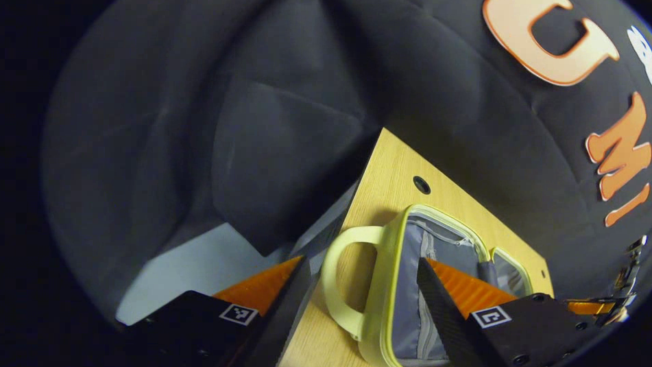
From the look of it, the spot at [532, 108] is 31.4 centimetres from the camera.
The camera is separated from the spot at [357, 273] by 23.4 centimetres.
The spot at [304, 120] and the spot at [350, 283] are 46.1 centimetres apart.
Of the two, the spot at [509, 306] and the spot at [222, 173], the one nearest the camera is the spot at [509, 306].
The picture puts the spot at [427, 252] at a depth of 29.8 centimetres.
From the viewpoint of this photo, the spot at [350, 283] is 22.1 centimetres away.
